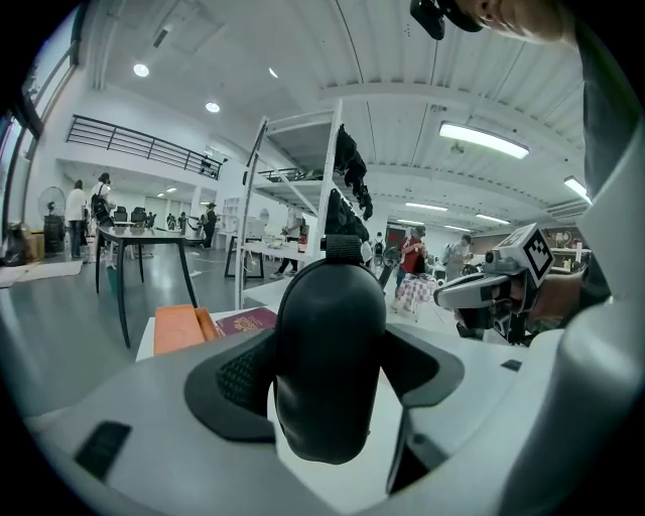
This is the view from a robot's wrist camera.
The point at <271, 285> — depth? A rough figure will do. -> About 4 feet
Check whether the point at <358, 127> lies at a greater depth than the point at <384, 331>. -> Yes
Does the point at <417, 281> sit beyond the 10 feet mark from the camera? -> No
